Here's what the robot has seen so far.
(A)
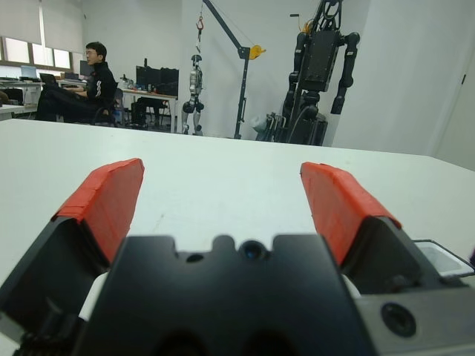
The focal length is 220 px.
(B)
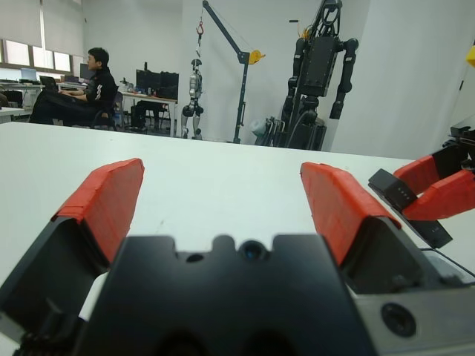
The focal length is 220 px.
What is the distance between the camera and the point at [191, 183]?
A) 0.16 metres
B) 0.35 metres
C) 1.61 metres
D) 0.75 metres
B
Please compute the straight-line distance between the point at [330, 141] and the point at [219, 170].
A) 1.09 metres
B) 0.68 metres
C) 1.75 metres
C
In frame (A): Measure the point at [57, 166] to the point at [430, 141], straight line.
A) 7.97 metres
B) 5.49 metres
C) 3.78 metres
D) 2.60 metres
D
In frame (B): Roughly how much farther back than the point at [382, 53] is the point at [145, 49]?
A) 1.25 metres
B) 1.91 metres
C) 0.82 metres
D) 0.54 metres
A
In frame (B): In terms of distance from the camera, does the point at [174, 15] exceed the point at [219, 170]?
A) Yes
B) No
A
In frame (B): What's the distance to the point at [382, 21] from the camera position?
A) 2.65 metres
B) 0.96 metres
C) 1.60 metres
C
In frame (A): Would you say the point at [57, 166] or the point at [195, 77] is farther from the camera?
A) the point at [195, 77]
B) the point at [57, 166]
A
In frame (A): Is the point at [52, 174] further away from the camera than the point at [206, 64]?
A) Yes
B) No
B
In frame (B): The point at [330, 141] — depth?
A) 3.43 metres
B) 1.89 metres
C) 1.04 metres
B
